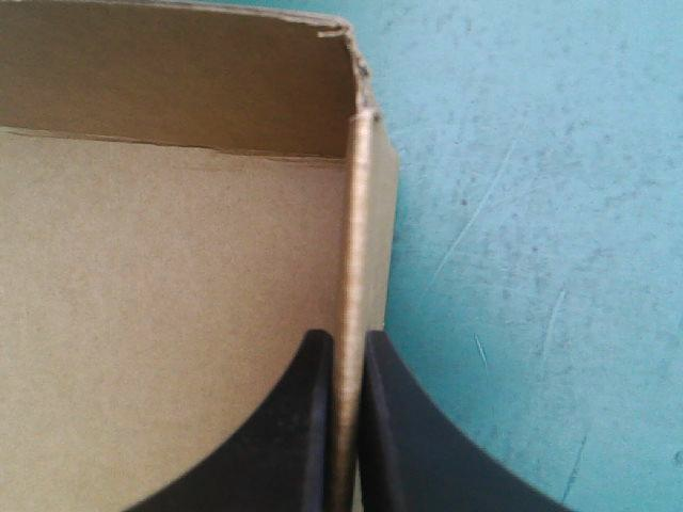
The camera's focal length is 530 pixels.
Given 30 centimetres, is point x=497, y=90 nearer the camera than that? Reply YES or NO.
YES

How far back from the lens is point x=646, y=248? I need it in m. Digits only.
0.192

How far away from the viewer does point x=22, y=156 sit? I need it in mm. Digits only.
210

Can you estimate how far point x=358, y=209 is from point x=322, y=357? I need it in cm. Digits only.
3.1

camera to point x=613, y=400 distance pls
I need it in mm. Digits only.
190

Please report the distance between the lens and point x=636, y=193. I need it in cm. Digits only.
19.4

